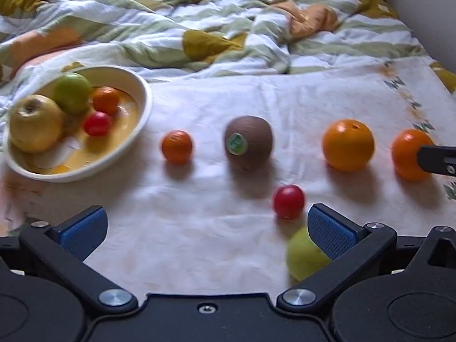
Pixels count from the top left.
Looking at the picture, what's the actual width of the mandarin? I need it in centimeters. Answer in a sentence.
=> The mandarin has a width of 3.4 cm.
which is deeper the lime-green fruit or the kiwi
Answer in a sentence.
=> From the camera's viewpoint, the farther of the lime-green fruit and the kiwi is the kiwi.
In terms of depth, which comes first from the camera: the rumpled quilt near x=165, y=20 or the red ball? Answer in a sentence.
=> Weighing the rumpled quilt against the red ball for camera distance, the nearer is the red ball.
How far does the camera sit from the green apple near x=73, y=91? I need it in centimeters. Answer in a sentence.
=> The green apple near x=73, y=91 is at a depth of 35.9 cm.
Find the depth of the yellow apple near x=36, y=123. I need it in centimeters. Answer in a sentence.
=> Judging by eye, the yellow apple near x=36, y=123 is 30.9 cm from the camera.
